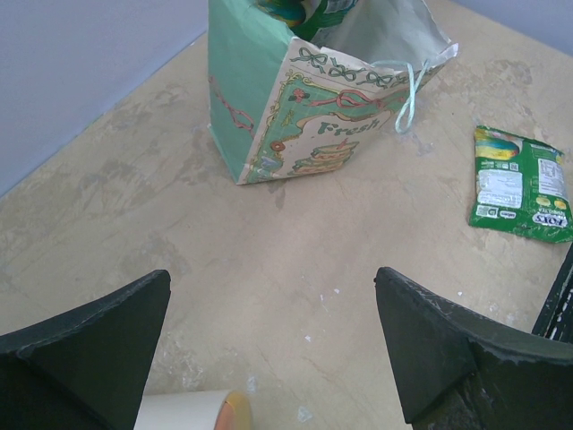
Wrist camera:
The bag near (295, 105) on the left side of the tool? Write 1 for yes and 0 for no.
0
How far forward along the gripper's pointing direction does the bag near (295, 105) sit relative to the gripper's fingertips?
24.6 centimetres
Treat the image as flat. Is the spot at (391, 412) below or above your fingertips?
below
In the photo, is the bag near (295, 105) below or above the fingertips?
above
